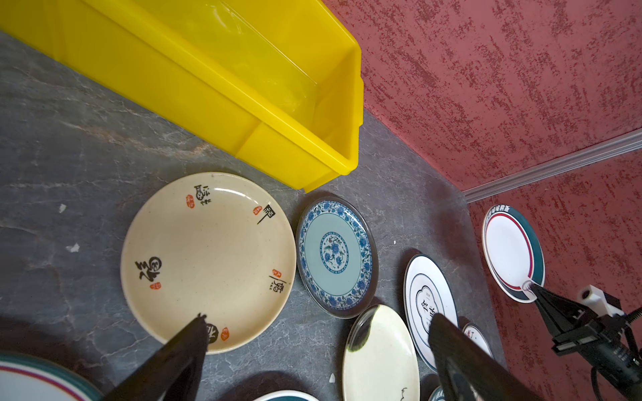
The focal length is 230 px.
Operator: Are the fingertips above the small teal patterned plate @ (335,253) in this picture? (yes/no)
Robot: No.
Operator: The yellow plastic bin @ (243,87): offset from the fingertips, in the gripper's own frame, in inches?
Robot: Go 2.2in to the left, 3.2in up and 5.3in forward.
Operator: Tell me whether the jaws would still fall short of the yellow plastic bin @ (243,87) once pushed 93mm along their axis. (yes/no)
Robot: yes
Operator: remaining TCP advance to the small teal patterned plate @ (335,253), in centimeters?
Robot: Close to 19.3cm.
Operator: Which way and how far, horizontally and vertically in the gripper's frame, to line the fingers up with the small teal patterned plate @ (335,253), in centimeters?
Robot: Move 2.7cm to the right and 12.0cm down.
